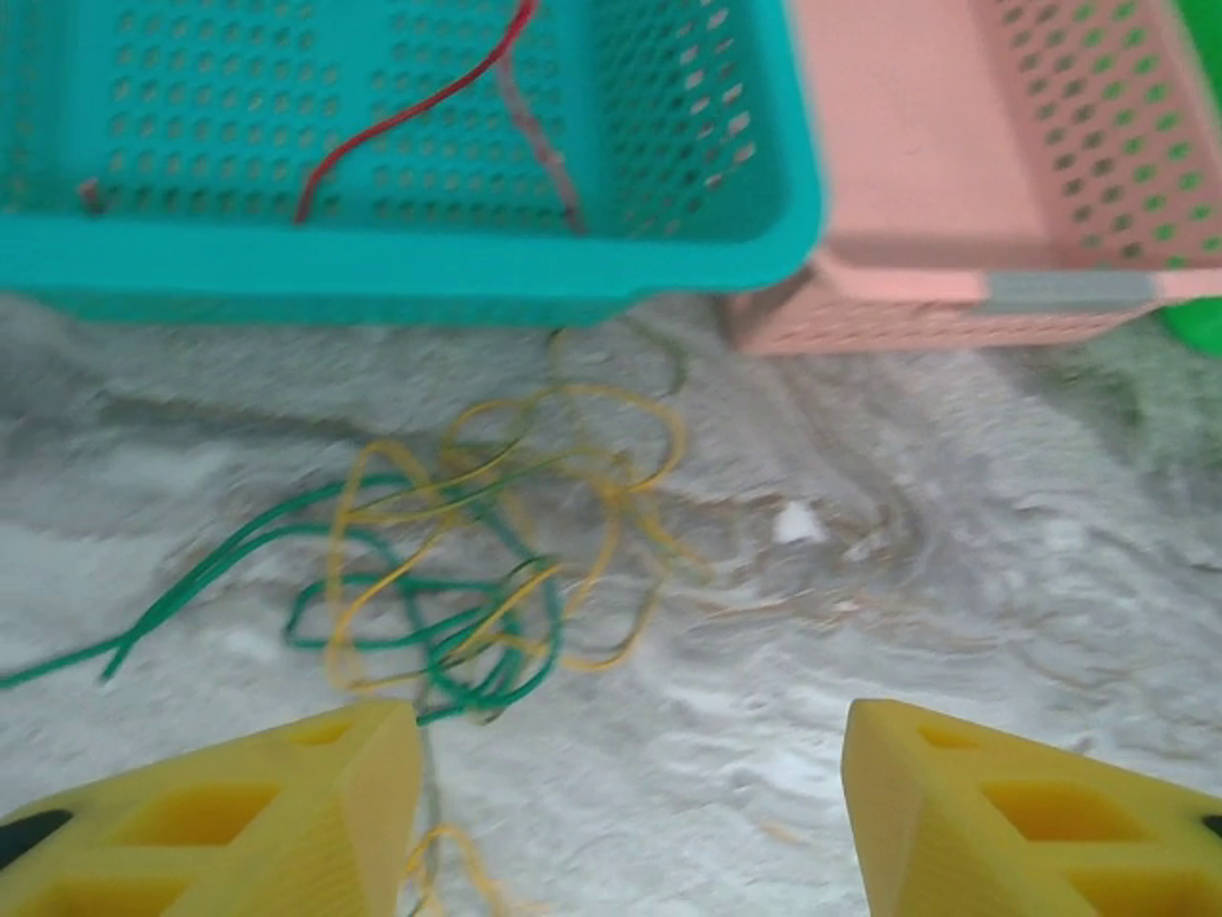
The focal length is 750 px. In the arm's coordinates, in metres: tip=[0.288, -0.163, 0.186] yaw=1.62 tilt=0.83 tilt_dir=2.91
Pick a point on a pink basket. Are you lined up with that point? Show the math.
Pink basket: pixel (1024, 157)
Spot straight below the gripper: (484, 730)
Offset right in the picture ≈ 0.260 m
Offset up in the picture ≈ 0.280 m
Picture right, in the arm's axes = (cos(yaw), sin(yaw)) = (cos(1.62), sin(1.62)) = (-0.049, 0.999)
Picture up, in the arm's axes = (-sin(yaw), cos(yaw)) = (-0.999, -0.049)
Move = offset right * picture right + offset up * picture up = 0.260 * (-0.049, 0.999) + 0.280 * (-0.999, -0.049) = (-0.292, 0.246) m
Goal = tip + move = (0.288, -0.163) + (-0.292, 0.246) = (-0.004, 0.083) m
Distance to move = sqrt((-0.292)^2 + 0.246^2) = 0.382 m
Lined up (within 0.02 m)? 0.382 >= 0.02, so no
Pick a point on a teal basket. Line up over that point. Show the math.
Teal basket: pixel (197, 106)
Spot straight below the gripper: (484, 730)
Offset right in the picture ≈ -0.120 m
Offset up in the picture ≈ 0.219 m
Picture right, in the arm's axes = (cos(yaw), sin(yaw)) = (cos(1.62), sin(1.62)) = (-0.049, 0.999)
Picture up, in the arm's axes = (-sin(yaw), cos(yaw)) = (-0.999, -0.049)
Move = offset right * picture right + offset up * picture up = -0.120 * (-0.049, 0.999) + 0.219 * (-0.999, -0.049) = (-0.213, -0.131) m
Goal = tip + move = (0.288, -0.163) + (-0.213, -0.131) = (0.075, -0.294) m
Distance to move = sqrt((-0.213)^2 + (-0.131)^2) = 0.250 m
Lined up to begin with (within 0.02 m)? 0.250 >= 0.02, so no
